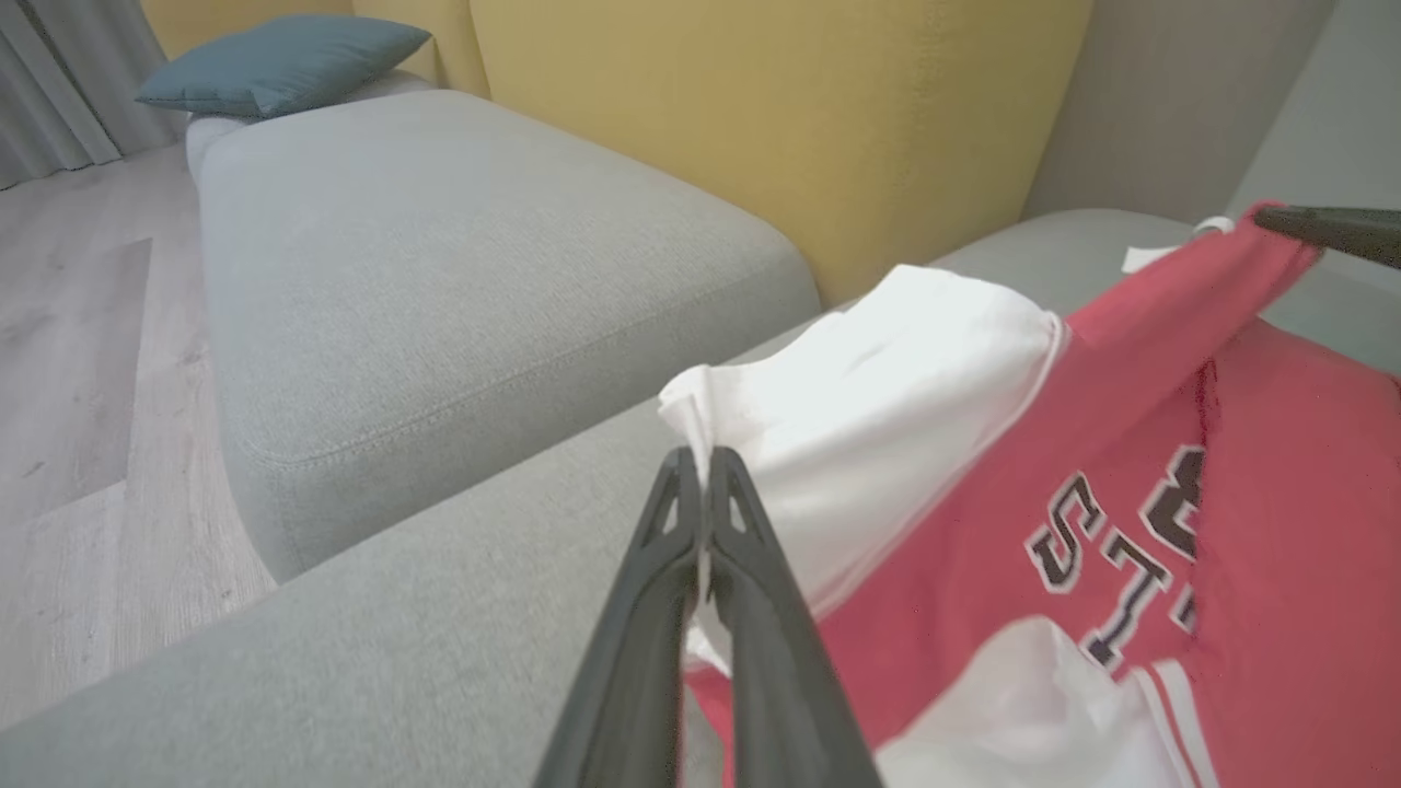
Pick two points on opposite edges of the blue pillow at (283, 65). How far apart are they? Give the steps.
True size: about 65.5 cm
Edge pixels: (136, 99), (429, 33)
Size in the image = sqrt((429 - 136)^2 + (99 - 33)^2) = 300 px
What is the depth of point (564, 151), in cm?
75.6
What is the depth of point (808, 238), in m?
0.620
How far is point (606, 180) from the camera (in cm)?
65.3
